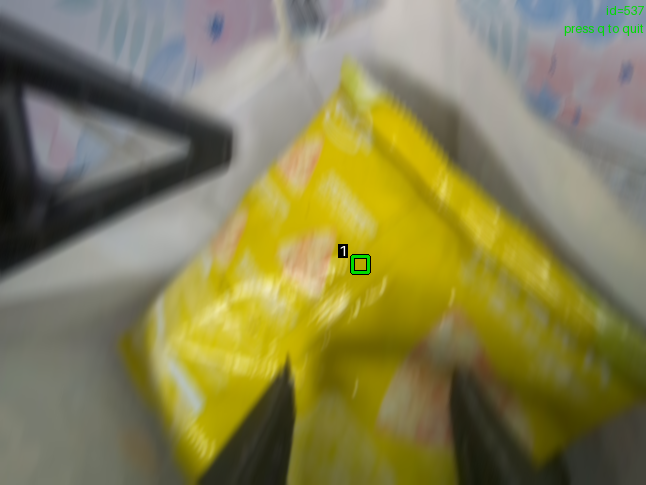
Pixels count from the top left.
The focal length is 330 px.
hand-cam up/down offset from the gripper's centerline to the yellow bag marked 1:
Up by 2.3cm
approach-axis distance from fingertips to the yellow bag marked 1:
2.5cm
